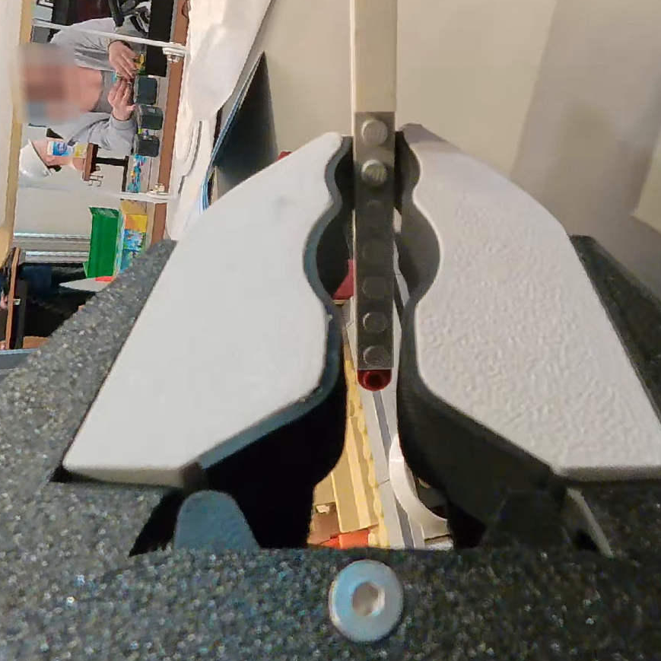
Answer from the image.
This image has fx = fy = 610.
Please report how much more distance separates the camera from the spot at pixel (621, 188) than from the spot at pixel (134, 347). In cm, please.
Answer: 5.1 cm
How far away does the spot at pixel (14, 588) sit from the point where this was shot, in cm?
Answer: 6.3 cm
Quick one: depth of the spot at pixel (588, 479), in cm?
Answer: 6.7 cm
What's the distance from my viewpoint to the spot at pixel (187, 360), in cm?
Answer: 8.0 cm
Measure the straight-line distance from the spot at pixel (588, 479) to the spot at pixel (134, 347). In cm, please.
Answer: 5.5 cm
